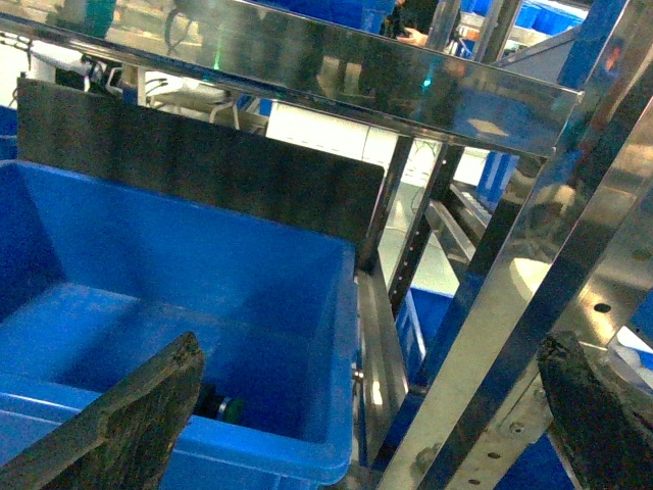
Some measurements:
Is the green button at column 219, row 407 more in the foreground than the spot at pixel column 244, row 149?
Yes.
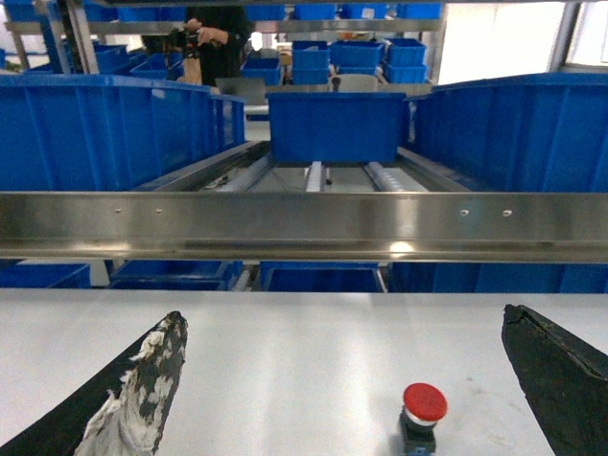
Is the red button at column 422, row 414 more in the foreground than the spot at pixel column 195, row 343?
Yes.
